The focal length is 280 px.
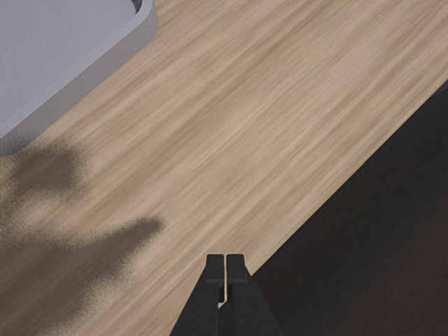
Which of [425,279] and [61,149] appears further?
[61,149]

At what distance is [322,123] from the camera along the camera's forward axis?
23.7 cm

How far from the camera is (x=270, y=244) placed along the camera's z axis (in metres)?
0.217

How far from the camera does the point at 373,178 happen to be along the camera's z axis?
386 mm

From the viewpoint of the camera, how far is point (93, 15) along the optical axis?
0.238 meters

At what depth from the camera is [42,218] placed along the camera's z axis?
210mm

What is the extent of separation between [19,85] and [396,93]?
318mm

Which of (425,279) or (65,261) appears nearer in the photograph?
(425,279)

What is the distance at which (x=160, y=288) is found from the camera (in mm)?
207

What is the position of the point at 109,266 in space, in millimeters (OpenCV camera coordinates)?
(-86, 73, 207)

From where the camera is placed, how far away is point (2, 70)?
22.5 centimetres

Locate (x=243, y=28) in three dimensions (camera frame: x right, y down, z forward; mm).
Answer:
(18, -124, 248)

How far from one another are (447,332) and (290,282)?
190 millimetres

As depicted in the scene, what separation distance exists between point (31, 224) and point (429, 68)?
35.9 centimetres

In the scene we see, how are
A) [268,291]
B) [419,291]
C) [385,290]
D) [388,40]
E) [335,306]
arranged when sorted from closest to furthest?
[419,291], [385,290], [335,306], [388,40], [268,291]

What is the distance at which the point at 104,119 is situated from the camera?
8.90 inches

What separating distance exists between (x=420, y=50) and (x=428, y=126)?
178 millimetres

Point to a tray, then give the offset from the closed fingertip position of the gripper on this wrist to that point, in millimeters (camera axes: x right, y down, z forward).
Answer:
(55,48), offset (-140, -138, 117)
